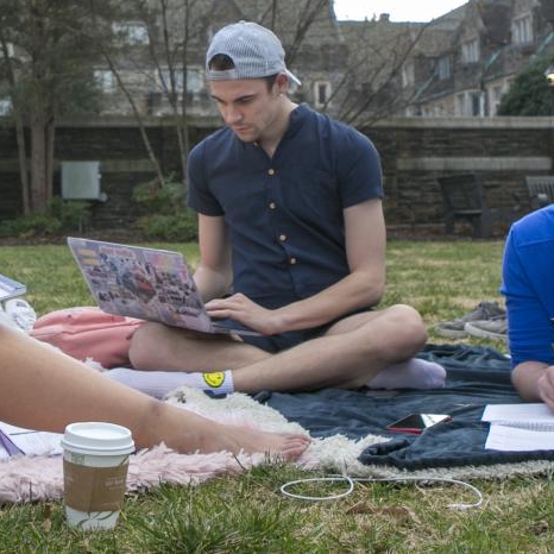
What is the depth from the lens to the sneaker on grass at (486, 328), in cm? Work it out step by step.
Opposite edges: (464, 330), (507, 326)
Actual size across the line of sight ≈ 22.2 cm
Size in the image = √((507 − 464)² + (330 − 326)²) = 43 px
Focal length ≈ 1110 px
Depth = focal length × actual size / size in the image = 1110 × 22.2 / 43 = 573.1 cm
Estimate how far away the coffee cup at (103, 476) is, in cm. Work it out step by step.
Opposite edges: (98, 422), (98, 530)
Actual size across the line of sight ≈ 20.9 cm
Size in the image = 530 − 422 = 108 px
Depth = focal length × actual size / size in the image = 1110 × 20.9 / 108 = 214.8 cm
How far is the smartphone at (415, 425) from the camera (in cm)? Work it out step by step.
Opposite edges: (387, 427), (450, 418)
Actual size across the line of sight ≈ 18.4 cm
Size in the image = √((450 − 387)² + (427 − 418)²) = 64 px
Depth = focal length × actual size / size in the image = 1110 × 18.4 / 64 = 319.1 cm
